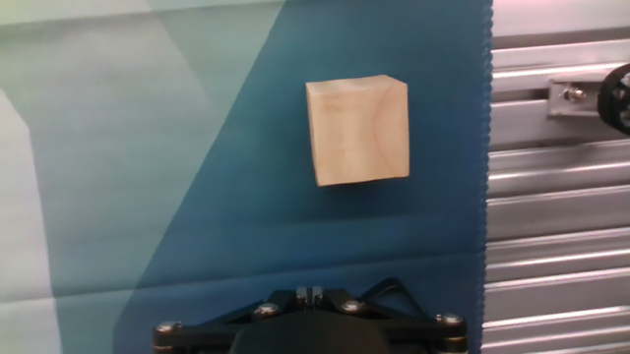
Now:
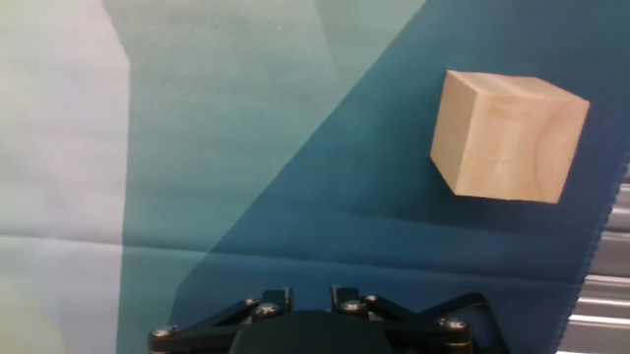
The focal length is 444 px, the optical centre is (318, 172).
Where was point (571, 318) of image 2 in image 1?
[487, 285]
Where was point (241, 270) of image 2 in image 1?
[169, 300]
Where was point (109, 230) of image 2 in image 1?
[39, 285]
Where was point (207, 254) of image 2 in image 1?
[133, 291]
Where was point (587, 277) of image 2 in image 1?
[488, 244]
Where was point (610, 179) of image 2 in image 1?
[477, 149]
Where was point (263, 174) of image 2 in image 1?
[168, 205]
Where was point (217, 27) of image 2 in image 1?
[95, 82]
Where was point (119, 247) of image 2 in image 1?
[51, 299]
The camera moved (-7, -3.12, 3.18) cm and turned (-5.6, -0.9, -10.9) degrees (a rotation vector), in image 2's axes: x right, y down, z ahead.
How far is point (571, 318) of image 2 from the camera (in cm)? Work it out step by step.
Same point in image 1: (487, 285)
Lens distortion: small
With the camera's turn undone = (487, 285) rotated by (5.6, 0.9, 10.9) degrees = (471, 270)
Shift in x = 471 − 571 = -100 px
Pixels from centre = 471 − 318 = 153 px
Depth = (focal length × move right − pixels from centre × move ahead) ÷ shift = (444 × (-7) − 153 × 3.18) ÷ (-100) = (-3108 − 486.54) ÷ (-100) = -3594.54 ÷ (-100) = 35.9 cm
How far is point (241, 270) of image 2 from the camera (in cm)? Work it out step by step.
Same point in image 1: (169, 300)
Lens distortion: small
With the camera's turn undone = (169, 300) rotated by (5.6, 0.9, 10.9) degrees = (163, 225)
Shift in x = 163 − 241 = -78 px
Pixels from centre = 163 − 318 = -155 px
Depth = (focal length × move right − pixels from centre × move ahead) ÷ shift = (444 × (-7) − (-155) × 3.18) ÷ (-78) = (-3108 − (-492.9)) ÷ (-78) = -2615.1 ÷ (-78) = 33.5 cm
